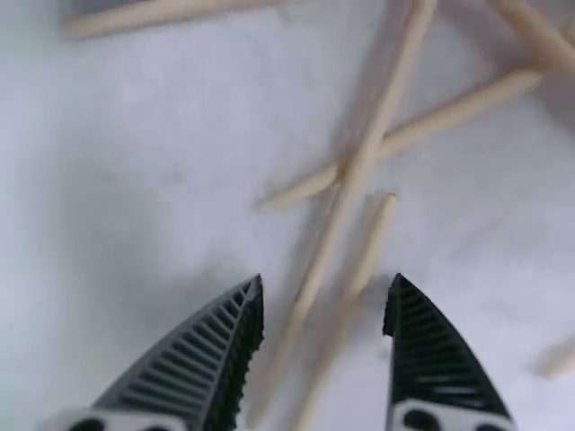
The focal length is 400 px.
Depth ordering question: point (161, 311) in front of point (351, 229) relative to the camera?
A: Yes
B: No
B
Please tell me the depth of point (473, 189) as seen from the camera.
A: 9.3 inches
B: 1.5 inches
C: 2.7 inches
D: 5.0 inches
D
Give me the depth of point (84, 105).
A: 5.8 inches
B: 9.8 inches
A
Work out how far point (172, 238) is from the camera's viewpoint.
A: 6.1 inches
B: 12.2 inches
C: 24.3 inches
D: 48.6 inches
A
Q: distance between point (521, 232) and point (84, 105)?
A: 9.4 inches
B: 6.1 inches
B
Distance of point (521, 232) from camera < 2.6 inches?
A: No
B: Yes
A
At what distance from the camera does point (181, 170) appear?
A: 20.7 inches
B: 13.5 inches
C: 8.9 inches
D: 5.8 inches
D
